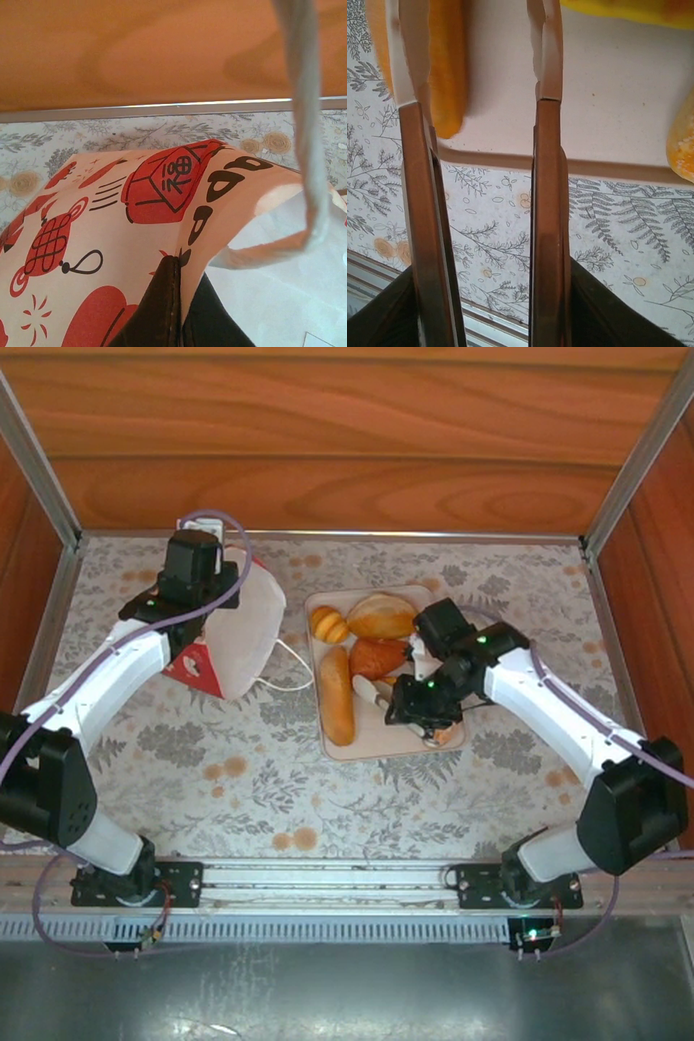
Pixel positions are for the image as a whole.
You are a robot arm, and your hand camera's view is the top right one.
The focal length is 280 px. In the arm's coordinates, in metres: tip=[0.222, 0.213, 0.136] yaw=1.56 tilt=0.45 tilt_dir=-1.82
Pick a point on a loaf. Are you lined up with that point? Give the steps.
Loaf: at (448, 65)
Spot straight below the gripper: (493, 270)
Offset right in the picture ≈ -0.072 m
Offset up in the picture ≈ 0.067 m
Picture right, in the arm's axes = (cos(yaw), sin(yaw)) = (cos(1.56), sin(1.56)) = (0.011, 1.000)
Picture up, in the arm's axes = (-sin(yaw), cos(yaw)) = (-1.000, 0.011)
Move = offset right × picture right + offset up × picture up = -0.072 × (0.011, 1.000) + 0.067 × (-1.000, 0.011) = (-0.068, -0.071) m
Target = tip + move = (0.222, 0.213) + (-0.068, -0.071) = (0.154, 0.142) m
Distance to move = √((-0.068)² + (-0.071)²) = 0.098 m
Lined up (within 0.02 m)? 0.098 ≥ 0.02, so no
